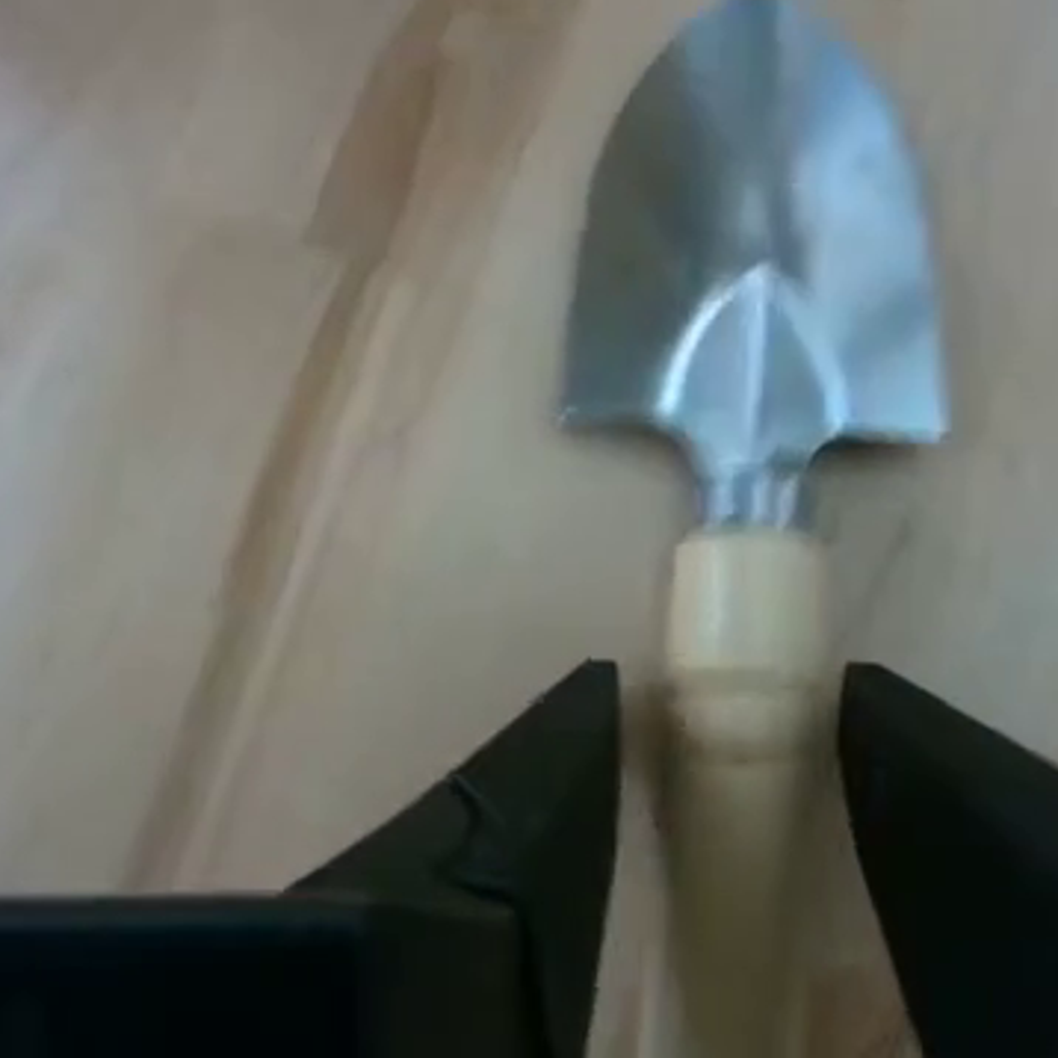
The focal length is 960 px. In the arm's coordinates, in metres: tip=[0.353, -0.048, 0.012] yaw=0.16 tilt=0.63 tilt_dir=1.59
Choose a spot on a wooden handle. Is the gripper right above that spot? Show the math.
Wooden handle: at (746, 758)
Where the gripper would land: (735, 701)
Gap right in the picture ≈ -0.001 m
Gap up in the picture ≈ -0.007 m
Picture right, in the arm's axes = (cos(yaw), sin(yaw)) = (cos(0.16), sin(0.16)) = (0.987, 0.159)
Picture up, in the arm's axes = (-sin(yaw), cos(yaw)) = (-0.159, 0.987)
Move = gap right · picture right + gap up · picture up = -0.001 · (0.987, 0.159) + (-0.007) · (-0.159, 0.987) = (0.000, -0.007) m
New position = tip + move = (0.353, -0.048) + (0.000, -0.007) = (0.353, -0.055) m
Length of the move = √(0.000² + (-0.007)²) = 0.007 m
Lined up (within 0.02 m)? 0.007 < 0.02, so yes
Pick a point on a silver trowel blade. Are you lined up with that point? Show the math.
Silver trowel blade: at (752, 323)
Where the gripper would land: (735, 701)
Gap right in the picture ≈ 0.001 m
Gap up in the picture ≈ 0.042 m
Picture right, in the arm's axes = (cos(yaw), sin(yaw)) = (cos(0.16), sin(0.16)) = (0.987, 0.159)
Picture up, in the arm's axes = (-sin(yaw), cos(yaw)) = (-0.159, 0.987)
Move = gap right · picture right + gap up · picture up = 0.001 · (0.987, 0.159) + 0.042 · (-0.159, 0.987) = (-0.006, 0.042) m
New position = tip + move = (0.353, -0.048) + (-0.006, 0.042) = (0.347, -0.006) m
Length of the move = √((-0.006)² + 0.042²) = 0.042 m
Lined up (within 0.02 m)? 0.042 ≥ 0.02, so no
